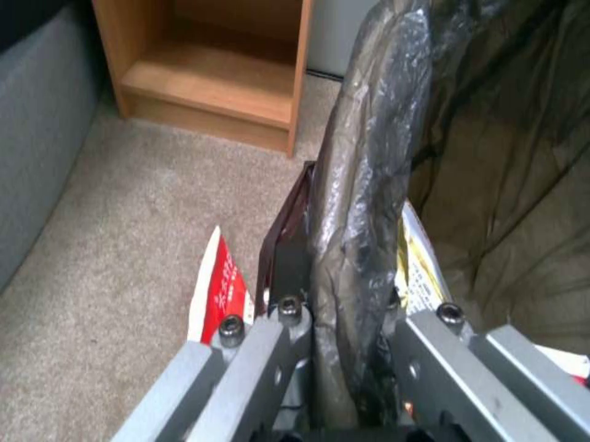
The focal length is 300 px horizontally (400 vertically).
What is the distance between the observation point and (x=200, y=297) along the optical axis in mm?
421

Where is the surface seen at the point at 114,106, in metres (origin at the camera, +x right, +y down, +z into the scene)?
(-0.416, -0.203, 0.693)

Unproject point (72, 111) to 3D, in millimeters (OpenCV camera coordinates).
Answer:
(-407, -155, 550)

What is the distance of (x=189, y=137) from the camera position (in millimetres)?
675

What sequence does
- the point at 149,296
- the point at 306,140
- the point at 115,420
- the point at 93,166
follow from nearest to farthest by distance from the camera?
the point at 115,420
the point at 149,296
the point at 93,166
the point at 306,140

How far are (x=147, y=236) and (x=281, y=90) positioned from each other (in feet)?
1.245

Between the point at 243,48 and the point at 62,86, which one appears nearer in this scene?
the point at 62,86

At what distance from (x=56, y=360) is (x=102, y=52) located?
0.492 m

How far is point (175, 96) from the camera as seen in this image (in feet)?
2.101

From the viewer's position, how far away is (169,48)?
0.731m

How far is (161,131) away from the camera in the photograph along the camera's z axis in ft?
2.210

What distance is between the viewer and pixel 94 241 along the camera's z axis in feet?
1.675

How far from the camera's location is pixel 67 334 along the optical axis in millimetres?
431

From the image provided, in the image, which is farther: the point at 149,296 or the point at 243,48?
the point at 243,48

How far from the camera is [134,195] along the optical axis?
1.872ft

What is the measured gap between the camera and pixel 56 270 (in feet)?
1.557

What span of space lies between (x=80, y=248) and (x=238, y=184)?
11.23 inches

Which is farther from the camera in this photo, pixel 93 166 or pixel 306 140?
pixel 306 140

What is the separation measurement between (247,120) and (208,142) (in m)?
0.101

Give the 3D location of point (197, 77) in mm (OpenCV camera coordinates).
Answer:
(-222, -249, 685)

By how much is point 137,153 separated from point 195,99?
0.481 feet

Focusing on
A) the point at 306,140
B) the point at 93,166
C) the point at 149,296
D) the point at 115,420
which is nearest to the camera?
the point at 115,420

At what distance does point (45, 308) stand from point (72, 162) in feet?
0.727
